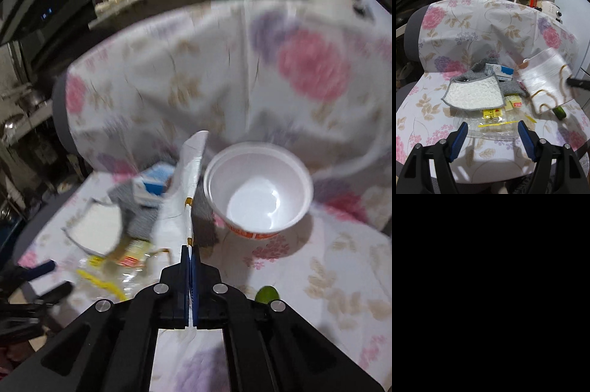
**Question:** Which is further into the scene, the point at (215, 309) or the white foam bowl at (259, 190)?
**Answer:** white foam bowl at (259, 190)

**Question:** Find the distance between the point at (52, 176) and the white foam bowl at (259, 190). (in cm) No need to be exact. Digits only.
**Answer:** 160

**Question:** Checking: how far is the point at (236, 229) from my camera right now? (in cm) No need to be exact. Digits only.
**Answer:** 21

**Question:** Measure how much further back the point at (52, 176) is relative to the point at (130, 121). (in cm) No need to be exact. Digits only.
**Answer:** 90

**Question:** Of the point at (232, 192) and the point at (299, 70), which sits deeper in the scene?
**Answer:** point at (232, 192)

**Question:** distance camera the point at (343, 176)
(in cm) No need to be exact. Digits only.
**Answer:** 22

